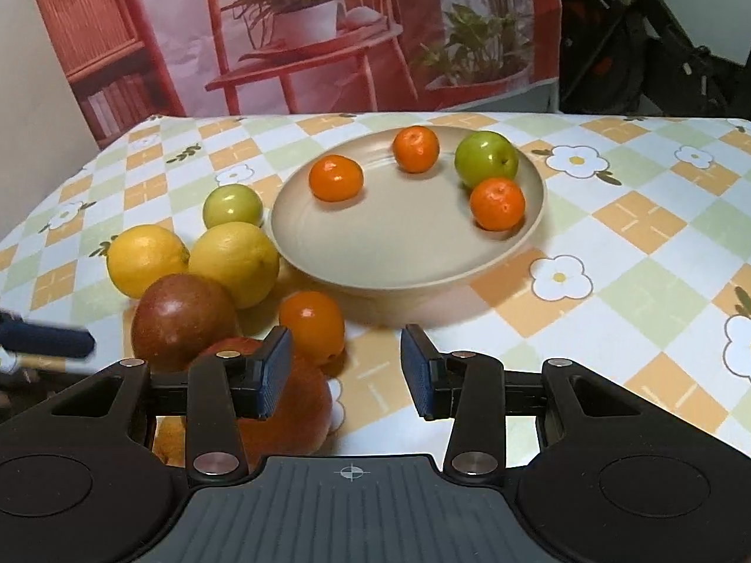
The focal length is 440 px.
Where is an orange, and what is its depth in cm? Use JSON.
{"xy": [499, 204], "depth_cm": 27.3}
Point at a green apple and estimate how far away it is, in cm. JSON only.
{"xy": [482, 156], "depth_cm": 29.8}
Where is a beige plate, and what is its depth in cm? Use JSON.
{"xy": [407, 233], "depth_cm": 30.7}
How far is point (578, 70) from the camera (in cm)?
115.4
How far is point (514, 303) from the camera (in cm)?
24.1
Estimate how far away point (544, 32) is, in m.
1.06
